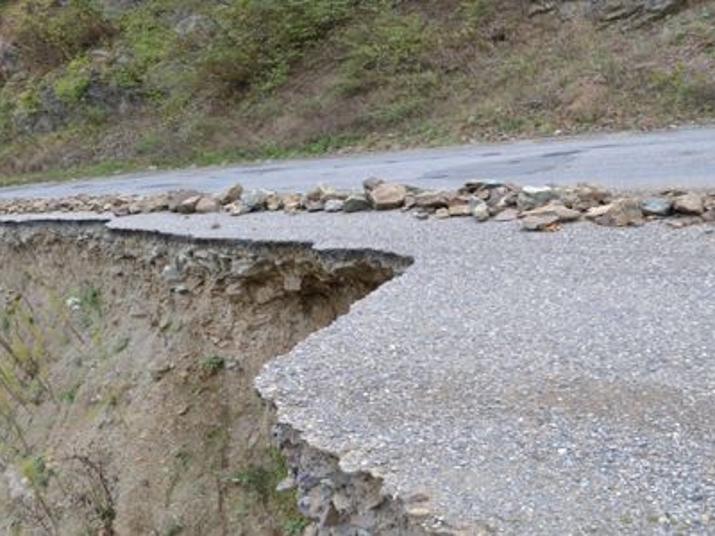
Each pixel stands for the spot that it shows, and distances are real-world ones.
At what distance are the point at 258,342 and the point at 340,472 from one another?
3.23 meters

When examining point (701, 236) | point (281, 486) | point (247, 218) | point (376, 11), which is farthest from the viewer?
point (376, 11)

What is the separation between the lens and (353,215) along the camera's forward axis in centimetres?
622

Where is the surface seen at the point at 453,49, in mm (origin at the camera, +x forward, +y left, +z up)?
(14795, -1703, 3941)

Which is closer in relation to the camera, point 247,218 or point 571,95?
point 247,218

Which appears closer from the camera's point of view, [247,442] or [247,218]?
[247,442]

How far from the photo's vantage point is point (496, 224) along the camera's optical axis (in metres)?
5.41

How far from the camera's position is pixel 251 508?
523cm

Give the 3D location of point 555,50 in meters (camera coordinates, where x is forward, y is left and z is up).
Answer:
(13.79, -3.25, 3.60)

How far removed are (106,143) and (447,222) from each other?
13.7 m

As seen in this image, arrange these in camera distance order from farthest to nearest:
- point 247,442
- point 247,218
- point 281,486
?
point 247,218
point 247,442
point 281,486

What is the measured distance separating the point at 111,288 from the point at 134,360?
1.03m

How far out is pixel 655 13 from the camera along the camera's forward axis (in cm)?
1353

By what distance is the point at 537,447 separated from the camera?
2547mm

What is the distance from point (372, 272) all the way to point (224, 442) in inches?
66.8

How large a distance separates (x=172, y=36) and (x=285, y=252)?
46.6 feet

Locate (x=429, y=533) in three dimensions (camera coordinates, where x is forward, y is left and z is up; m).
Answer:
(2.17, -0.19, -0.70)

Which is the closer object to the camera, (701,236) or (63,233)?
(701,236)

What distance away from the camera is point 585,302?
3784mm

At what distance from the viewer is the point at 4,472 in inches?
274

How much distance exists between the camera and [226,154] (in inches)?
588

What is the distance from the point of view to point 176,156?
15806 mm

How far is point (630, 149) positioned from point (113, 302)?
5.48 meters
